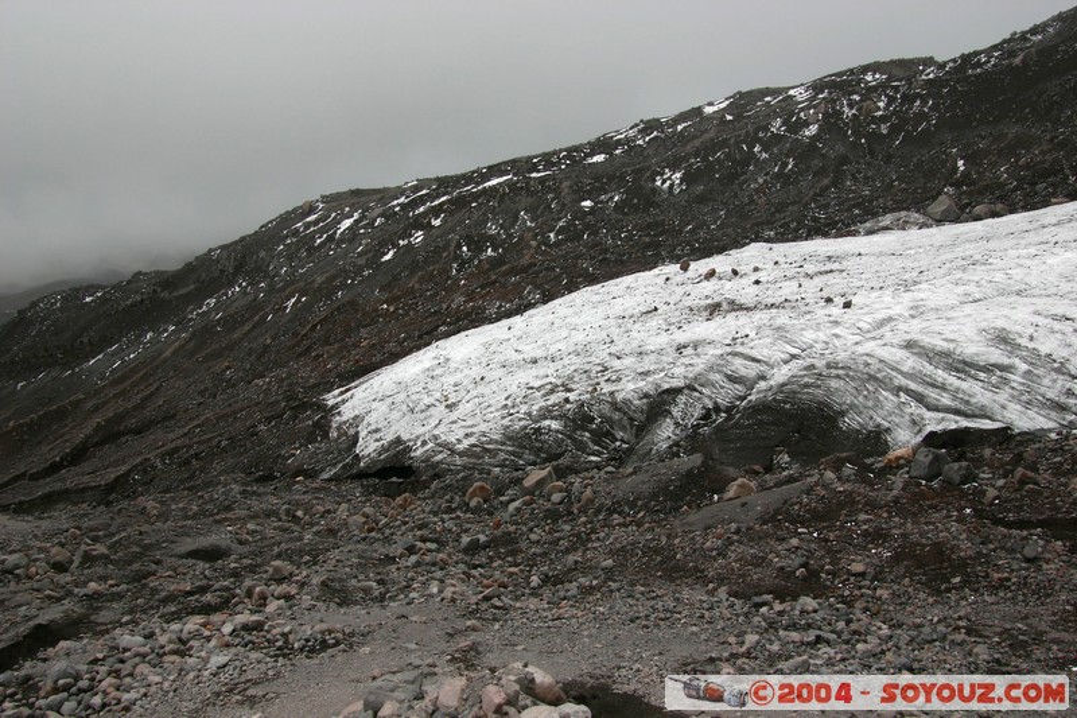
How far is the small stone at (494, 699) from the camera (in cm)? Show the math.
Edge pixels: (492, 684), (492, 717)
Real size ≈ 35.1 cm
Size in the image = 717 - 684 = 33 px
Focal length ≈ 650 px
Distance = focal length · real size / size in the image = 650 · 35.1 / 33 = 691.4 cm
